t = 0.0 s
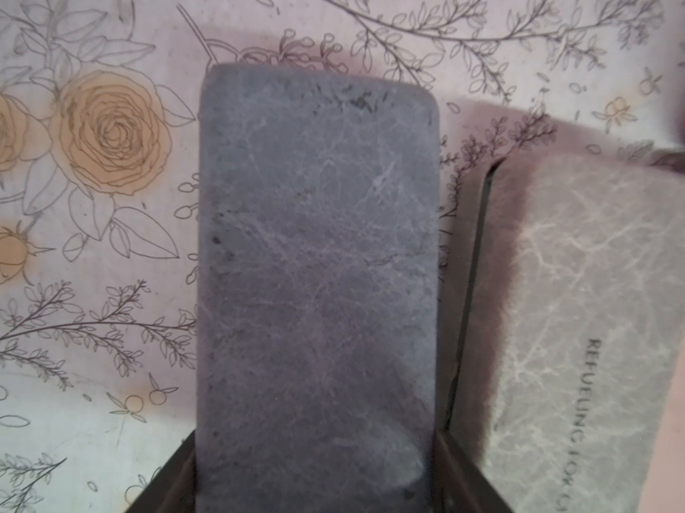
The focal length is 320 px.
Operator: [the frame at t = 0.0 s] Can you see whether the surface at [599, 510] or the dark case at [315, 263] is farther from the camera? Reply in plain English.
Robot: Of the pair the surface at [599, 510] and the dark case at [315, 263], the one farther out is the surface at [599, 510].
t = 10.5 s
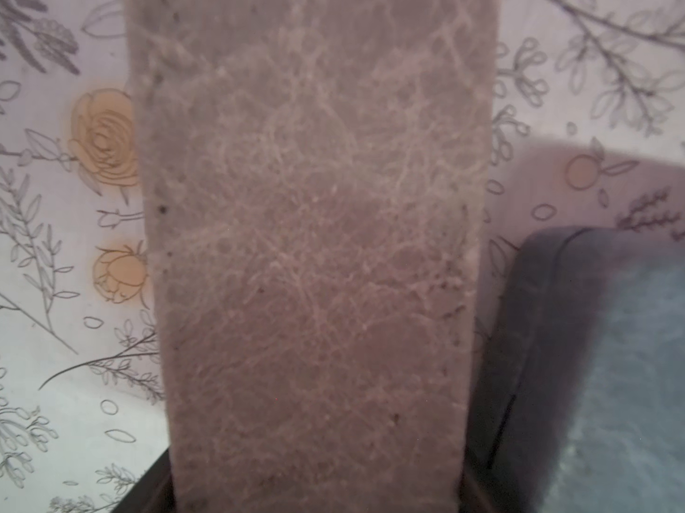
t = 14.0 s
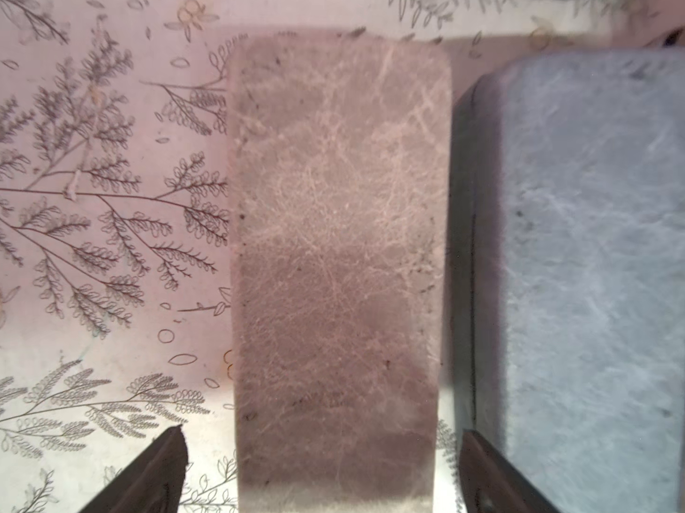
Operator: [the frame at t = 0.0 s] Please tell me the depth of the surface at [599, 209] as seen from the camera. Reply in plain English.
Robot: The surface at [599, 209] appears at a camera distance of 96 millimetres.
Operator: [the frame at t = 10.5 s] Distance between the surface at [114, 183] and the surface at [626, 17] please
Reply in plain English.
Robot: distance from the surface at [114, 183] to the surface at [626, 17] is roughly 149 millimetres
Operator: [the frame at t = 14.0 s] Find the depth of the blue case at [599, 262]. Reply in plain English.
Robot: The camera sees the blue case at [599, 262] at a depth of 99 millimetres.
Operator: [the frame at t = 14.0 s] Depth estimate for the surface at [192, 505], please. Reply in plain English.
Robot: The range from the camera to the surface at [192, 505] is 134 millimetres.
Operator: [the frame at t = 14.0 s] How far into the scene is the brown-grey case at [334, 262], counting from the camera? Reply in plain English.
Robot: The camera sees the brown-grey case at [334, 262] at a depth of 95 millimetres.
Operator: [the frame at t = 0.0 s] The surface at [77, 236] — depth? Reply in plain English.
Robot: The camera is separated from the surface at [77, 236] by 109 millimetres.
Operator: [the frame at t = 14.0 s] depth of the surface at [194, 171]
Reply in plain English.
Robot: The estimated depth of the surface at [194, 171] from the camera is 119 millimetres.
